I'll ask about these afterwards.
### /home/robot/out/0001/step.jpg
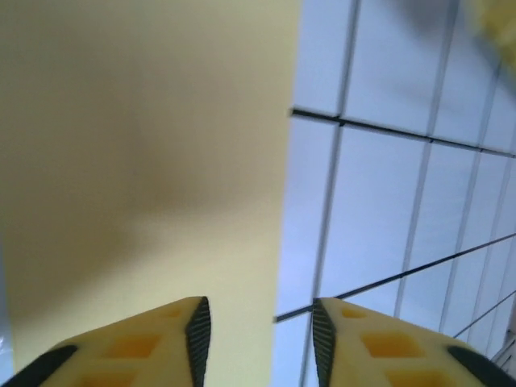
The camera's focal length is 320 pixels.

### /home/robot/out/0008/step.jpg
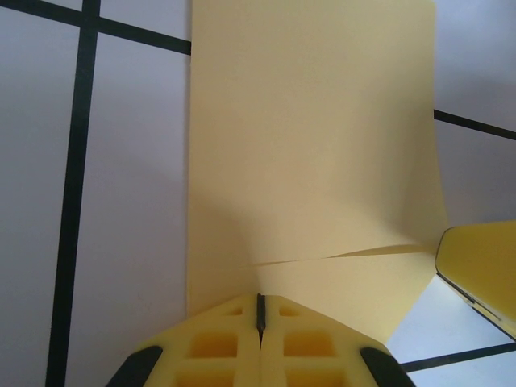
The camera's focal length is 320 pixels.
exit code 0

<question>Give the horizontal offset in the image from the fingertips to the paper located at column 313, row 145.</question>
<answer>right 17 mm</answer>
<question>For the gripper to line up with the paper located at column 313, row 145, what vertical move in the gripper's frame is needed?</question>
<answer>up 40 mm</answer>
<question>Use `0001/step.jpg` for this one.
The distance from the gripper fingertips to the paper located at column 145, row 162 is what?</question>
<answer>approx. 60 mm</answer>
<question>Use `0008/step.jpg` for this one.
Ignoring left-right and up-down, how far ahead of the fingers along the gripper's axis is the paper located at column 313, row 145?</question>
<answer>approx. 33 mm</answer>
